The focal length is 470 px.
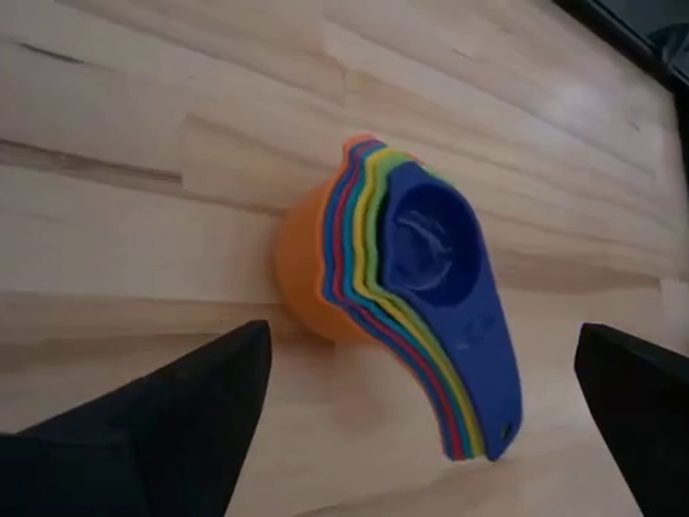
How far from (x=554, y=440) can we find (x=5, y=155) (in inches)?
13.80

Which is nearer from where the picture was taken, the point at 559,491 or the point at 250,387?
the point at 250,387

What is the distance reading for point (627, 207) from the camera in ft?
1.445

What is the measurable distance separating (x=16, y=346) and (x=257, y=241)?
0.318 ft

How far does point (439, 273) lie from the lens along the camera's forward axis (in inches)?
7.64

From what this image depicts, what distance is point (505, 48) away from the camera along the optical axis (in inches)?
14.24

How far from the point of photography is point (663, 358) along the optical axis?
0.078 m

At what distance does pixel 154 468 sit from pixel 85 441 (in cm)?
1.1

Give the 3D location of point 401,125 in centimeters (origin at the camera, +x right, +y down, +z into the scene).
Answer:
(3.5, -8.1, 28.3)

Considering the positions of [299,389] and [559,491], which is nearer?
[299,389]

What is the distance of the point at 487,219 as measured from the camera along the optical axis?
12.42 inches

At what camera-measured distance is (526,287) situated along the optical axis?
0.328m

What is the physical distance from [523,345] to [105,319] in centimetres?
25.7

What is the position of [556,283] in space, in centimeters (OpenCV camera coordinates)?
(16.7, 2.0, 35.1)

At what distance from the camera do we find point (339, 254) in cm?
17.2

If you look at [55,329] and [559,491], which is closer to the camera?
[55,329]

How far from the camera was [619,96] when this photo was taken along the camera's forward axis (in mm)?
469

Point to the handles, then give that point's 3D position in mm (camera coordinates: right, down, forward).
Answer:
(477, 388), at (55, 53, 186)
